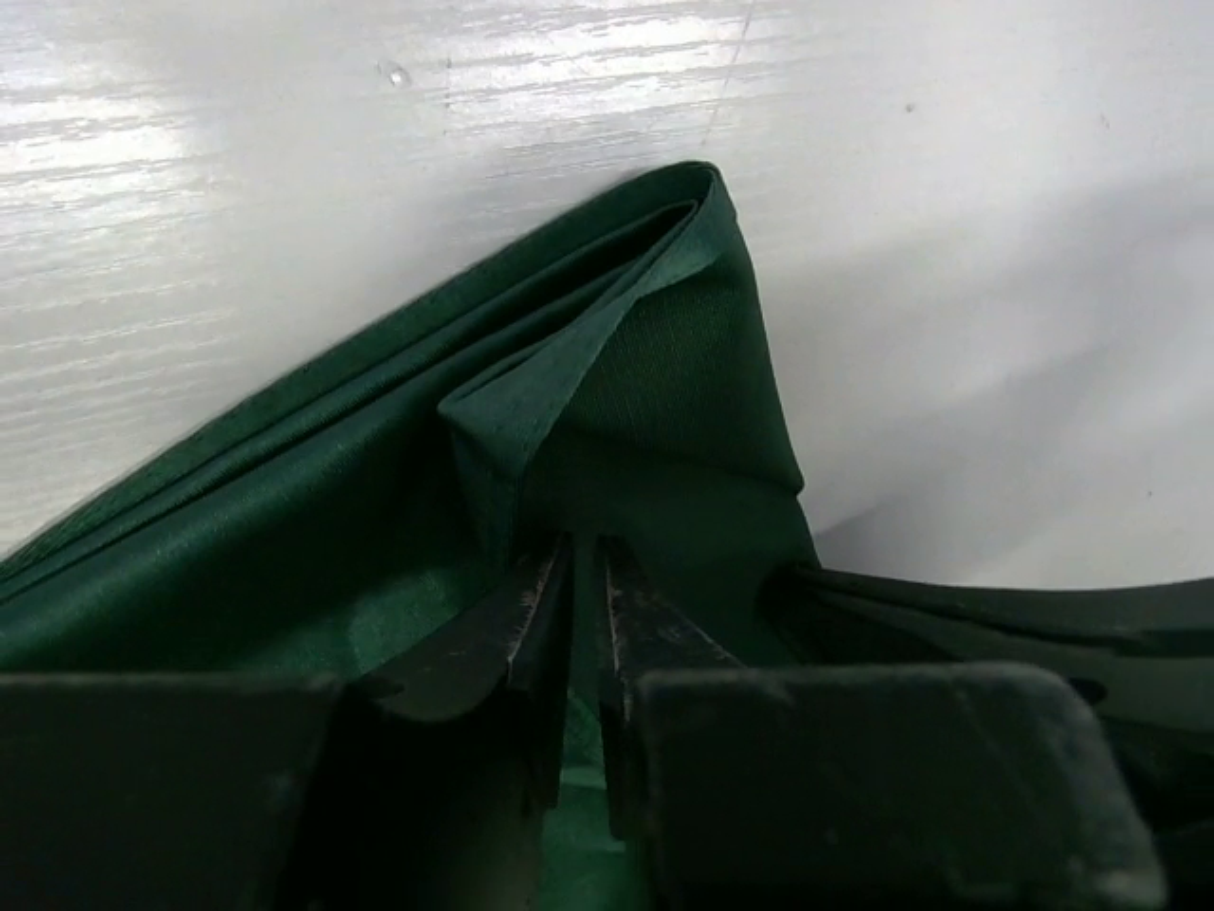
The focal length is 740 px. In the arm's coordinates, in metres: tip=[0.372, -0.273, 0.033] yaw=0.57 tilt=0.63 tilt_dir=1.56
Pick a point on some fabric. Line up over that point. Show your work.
Fabric: at (507, 426)
Where the gripper would land: (559, 517)
Offset right in the image ≈ -0.013 m
Offset up in the image ≈ 0.028 m
Image right, in the arm's axes = (cos(yaw), sin(yaw)) = (cos(0.57), sin(0.57)) = (0.842, 0.540)
Image up, in the arm's axes = (-sin(yaw), cos(yaw)) = (-0.540, 0.842)
Move = offset right × image right + offset up × image up = -0.013 × (0.842, 0.540) + 0.028 × (-0.540, 0.842) = (-0.026, 0.017) m
Target = tip + move = (0.372, -0.273) + (-0.026, 0.017) = (0.346, -0.256) m
Length of the move = √((-0.026)² + 0.017²) = 0.031 m
Already lined up (within 0.02 m)? 0.031 ≥ 0.02, so no
